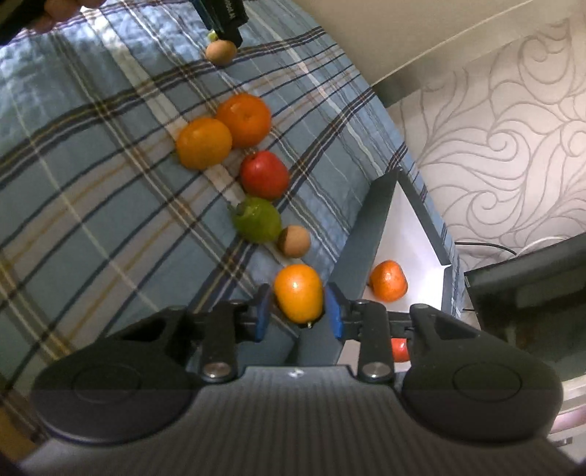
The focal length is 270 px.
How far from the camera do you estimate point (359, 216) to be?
0.267 meters

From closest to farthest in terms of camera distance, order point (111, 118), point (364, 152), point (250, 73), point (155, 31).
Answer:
point (111, 118)
point (155, 31)
point (250, 73)
point (364, 152)

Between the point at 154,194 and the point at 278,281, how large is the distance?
89 mm

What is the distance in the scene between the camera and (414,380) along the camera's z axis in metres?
0.049

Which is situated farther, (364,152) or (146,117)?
(364,152)

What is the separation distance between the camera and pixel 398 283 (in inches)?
8.83

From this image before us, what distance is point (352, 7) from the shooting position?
380 mm

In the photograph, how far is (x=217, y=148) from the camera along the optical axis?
0.493 ft

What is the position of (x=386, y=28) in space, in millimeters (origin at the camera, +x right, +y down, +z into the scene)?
(163, -360, 382)

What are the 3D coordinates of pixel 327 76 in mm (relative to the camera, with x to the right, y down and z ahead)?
(43, -206, 338)

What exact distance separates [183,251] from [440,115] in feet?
1.835

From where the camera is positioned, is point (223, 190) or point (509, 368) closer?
point (509, 368)

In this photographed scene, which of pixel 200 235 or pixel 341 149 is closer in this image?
pixel 200 235

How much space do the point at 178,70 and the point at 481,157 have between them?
1.941ft

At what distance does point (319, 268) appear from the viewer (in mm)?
209

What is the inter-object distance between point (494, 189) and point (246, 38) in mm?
595

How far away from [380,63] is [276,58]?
0.871 ft

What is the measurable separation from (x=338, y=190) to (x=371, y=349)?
0.685ft

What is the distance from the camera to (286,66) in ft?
0.917

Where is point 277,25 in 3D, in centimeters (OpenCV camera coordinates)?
(-2.7, -27.3, 30.0)

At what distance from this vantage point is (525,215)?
50.0 cm

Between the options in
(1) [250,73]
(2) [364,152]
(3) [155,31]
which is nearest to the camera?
(3) [155,31]

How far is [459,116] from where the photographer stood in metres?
0.464
